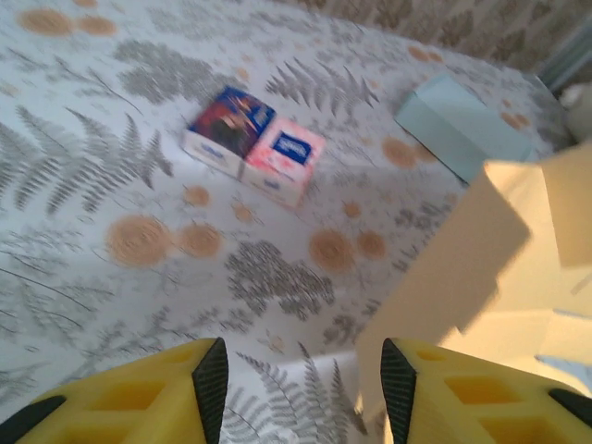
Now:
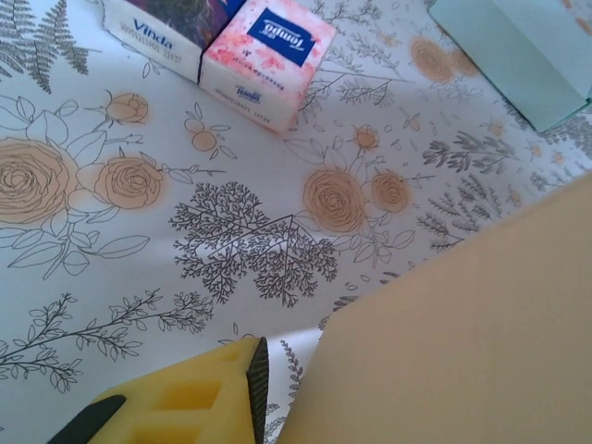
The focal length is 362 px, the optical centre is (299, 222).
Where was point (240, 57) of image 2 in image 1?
[266, 162]
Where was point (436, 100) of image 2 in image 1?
[403, 181]
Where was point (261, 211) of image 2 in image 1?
[281, 258]
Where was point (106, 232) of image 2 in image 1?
[187, 271]
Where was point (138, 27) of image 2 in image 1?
[203, 147]
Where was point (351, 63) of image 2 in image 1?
[339, 159]
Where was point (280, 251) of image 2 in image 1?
[295, 284]
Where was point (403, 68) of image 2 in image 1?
[377, 160]
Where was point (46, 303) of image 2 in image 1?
[154, 312]
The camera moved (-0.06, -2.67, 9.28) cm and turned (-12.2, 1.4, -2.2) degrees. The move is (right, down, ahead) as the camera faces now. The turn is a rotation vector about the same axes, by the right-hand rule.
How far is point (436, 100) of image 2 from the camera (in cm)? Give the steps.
Same point in image 1: (403, 181)
Lens distortion: small
Corrected for the turn = (403, 181) rotated by (12.2, -1.4, 2.2) degrees = (401, 104)
Shift in x = 401 − 436 = -35 px
Pixels from centre = 401 − 299 = 102 px
Depth = (focal length × move right − pixels from centre × move ahead) / shift = (362 × (-0.06) − 102 × 9.28) / (-35) = (-21.72 − 946.56) / (-35) = -968.28 / (-35) = 27.7 cm
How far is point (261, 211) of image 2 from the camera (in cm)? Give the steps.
Same point in image 1: (281, 258)
Lens distortion: small
Corrected for the turn = (281, 258) rotated by (12.2, -1.4, 2.2) degrees = (272, 180)
Shift in y = 180 − 211 = -31 px
Pixels from centre = 180 − 222 = -42 px
Depth = (focal length × move down − pixels from centre × move ahead) / shift = (362 × (-2.67) − (-42) × 9.28) / (-31) = (-966.54 − (-389.76)) / (-31) = -576.78 / (-31) = 18.6 cm
